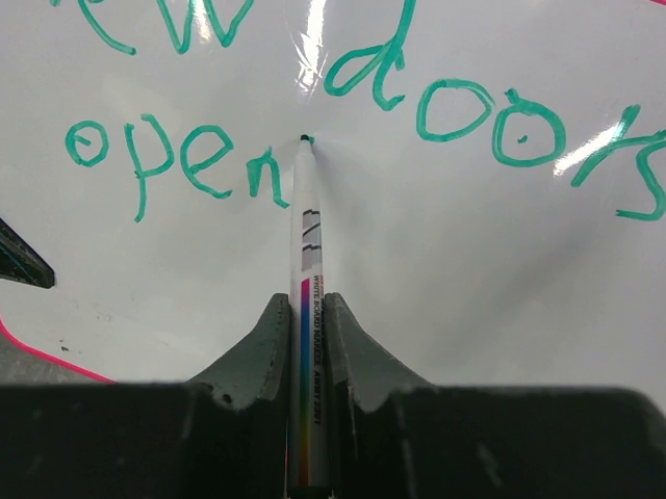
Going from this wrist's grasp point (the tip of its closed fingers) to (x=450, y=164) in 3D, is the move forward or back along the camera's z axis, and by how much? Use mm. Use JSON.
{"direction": "forward", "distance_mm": 23}

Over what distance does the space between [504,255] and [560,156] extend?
45 mm

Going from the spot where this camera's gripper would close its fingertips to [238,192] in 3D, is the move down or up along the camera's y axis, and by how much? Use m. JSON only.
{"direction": "up", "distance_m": 0.043}

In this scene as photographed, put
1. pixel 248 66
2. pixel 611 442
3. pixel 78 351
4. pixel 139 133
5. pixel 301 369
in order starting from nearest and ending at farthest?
pixel 611 442 → pixel 301 369 → pixel 248 66 → pixel 139 133 → pixel 78 351

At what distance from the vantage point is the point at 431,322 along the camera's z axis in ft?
0.704

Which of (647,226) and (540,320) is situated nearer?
(647,226)

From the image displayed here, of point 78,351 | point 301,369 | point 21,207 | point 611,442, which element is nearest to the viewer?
point 611,442

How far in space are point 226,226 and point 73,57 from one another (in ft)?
0.308

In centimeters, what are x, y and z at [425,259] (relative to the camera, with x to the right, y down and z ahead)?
(3.9, 0.4, 19.6)

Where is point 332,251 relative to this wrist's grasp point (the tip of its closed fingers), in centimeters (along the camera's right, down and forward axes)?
(0.7, -1.7, 5.5)

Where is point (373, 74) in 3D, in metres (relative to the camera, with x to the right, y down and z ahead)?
(0.014, -0.062, 0.161)

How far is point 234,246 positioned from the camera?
8.46 inches

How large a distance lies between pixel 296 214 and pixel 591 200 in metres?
0.109

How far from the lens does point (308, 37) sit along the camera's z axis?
159 mm

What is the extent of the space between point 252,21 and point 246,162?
0.180 feet

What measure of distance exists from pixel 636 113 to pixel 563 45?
3.4 centimetres

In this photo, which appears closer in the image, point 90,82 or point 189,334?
point 90,82

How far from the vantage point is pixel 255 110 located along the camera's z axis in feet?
0.579

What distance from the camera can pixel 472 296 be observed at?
7.95 inches

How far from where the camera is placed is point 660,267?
17.8 cm

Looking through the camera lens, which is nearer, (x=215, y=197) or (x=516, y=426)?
(x=516, y=426)

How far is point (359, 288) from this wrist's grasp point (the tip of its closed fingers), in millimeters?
66

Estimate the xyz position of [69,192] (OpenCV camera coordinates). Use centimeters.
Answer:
(-13.2, -2.8, 21.9)

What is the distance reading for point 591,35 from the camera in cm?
14.3

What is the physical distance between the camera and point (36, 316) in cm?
28.0

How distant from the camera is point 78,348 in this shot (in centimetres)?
28.9

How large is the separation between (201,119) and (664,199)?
0.581 feet
